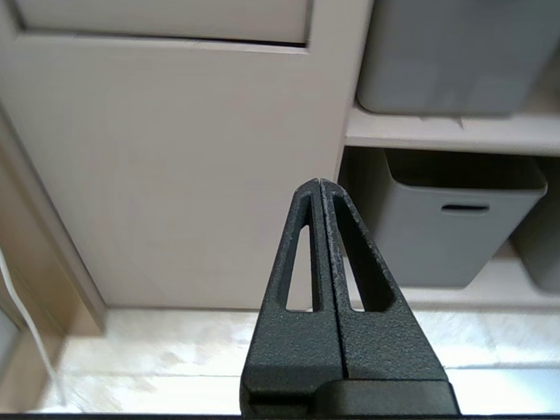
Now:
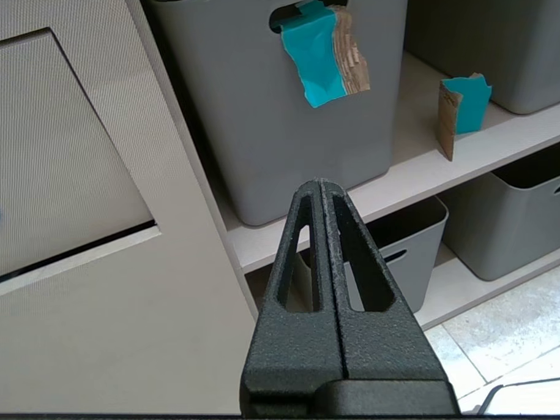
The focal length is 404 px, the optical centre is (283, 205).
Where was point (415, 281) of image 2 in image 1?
[478, 250]
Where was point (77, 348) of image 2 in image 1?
[185, 139]
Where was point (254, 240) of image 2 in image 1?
[364, 122]
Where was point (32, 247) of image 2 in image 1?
[202, 16]
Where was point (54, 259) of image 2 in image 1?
[211, 39]
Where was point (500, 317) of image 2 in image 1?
[539, 331]
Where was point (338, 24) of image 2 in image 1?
out of view
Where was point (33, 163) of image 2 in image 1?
out of view
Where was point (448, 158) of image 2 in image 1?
out of view
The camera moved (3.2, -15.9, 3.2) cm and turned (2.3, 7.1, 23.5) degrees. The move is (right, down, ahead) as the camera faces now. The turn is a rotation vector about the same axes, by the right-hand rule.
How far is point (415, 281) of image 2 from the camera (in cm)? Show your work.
Same point in image 1: (478, 250)
Lens distortion: small
Without the rotation = (478, 250) rotated by (-2.3, -7.1, -23.5) degrees = (426, 196)
Disparity in y = 196 - 281 = -85 px
Pixels from centre = 196 - 205 = -9 px
Depth = (focal length * move down - pixels from centre * move ahead) / disparity = (404 * (-15.9) - (-9) * 3.2) / (-85) = (-6423.6 - (-28.8)) / (-85) = -6394.8 / (-85) = 75.2 cm
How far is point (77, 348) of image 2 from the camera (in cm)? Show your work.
Same point in image 1: (185, 139)
Lens distortion: small
Without the rotation = (185, 139) rotated by (-2.3, -7.1, -23.5) degrees = (116, 209)
Disparity in y = 209 - 348 = -139 px
Pixels from centre = 209 - 205 = 4 px
Depth = (focal length * move down - pixels from centre * move ahead) / disparity = (404 * (-15.9) - 4 * 3.2) / (-139) = (-6423.6 - 12.8) / (-139) = -6436.4 / (-139) = 46.3 cm
